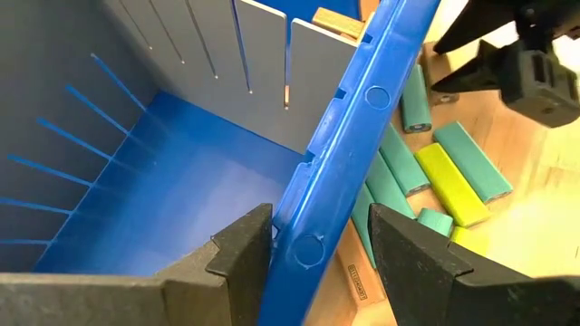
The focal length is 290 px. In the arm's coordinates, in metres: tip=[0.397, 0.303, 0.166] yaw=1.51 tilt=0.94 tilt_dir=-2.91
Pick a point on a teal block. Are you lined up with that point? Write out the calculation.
Teal block: pixel (413, 182)
Where the gripper would land, going straight down: (319, 216)
Gap right in the image ~ 0.042 m
Gap up in the image ~ 0.079 m
Image right, in the arm's axes = (cos(yaw), sin(yaw)) = (cos(1.51), sin(1.51)) = (0.061, 0.998)
Image up, in the arm's axes = (-sin(yaw), cos(yaw)) = (-0.998, 0.061)
Move = gap right * image right + gap up * image up = 0.042 * (0.061, 0.998) + 0.079 * (-0.998, 0.061) = (-0.076, 0.047) m
Target = tip + move = (0.397, 0.303) + (-0.076, 0.047) = (0.321, 0.350) m
Length of the move = sqrt((-0.076)**2 + 0.047**2) = 0.089 m
Lined up (within 0.02 m)? 0.089 >= 0.02, so no
